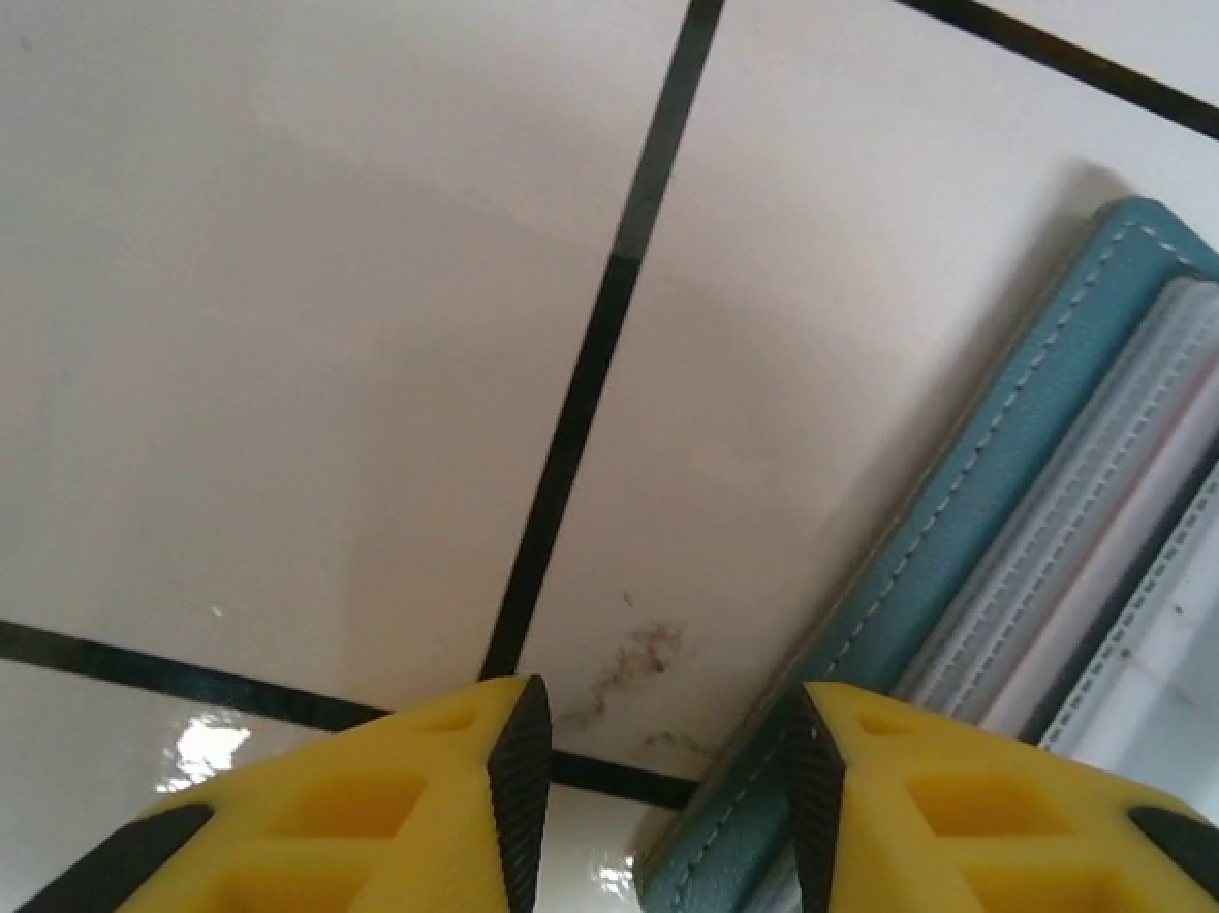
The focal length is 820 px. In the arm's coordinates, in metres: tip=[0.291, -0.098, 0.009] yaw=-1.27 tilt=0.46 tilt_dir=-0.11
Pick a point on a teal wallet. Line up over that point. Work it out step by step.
Teal wallet: pixel (724, 845)
Going straight down, the gripper lands at: (663, 708)
Gap right in the image ≈ 0.007 m
Gap up in the image ≈ -0.016 m
Image right, in the arm's axes = (cos(yaw), sin(yaw)) = (cos(-1.27), sin(-1.27)) = (0.296, -0.955)
Image up, in the arm's axes = (-sin(yaw), cos(yaw)) = (0.955, 0.296)
Move = gap right × image right + gap up × image up = 0.007 × (0.296, -0.955) + (-0.016) × (0.955, 0.296) = (-0.013, -0.011) m
Target = tip + move = (0.291, -0.098) + (-0.013, -0.011) = (0.278, -0.109) m
Distance to move = √((-0.013)² + (-0.011)²) = 0.017 m
Lined up already (within 0.02 m)? 0.017 < 0.02, so yes
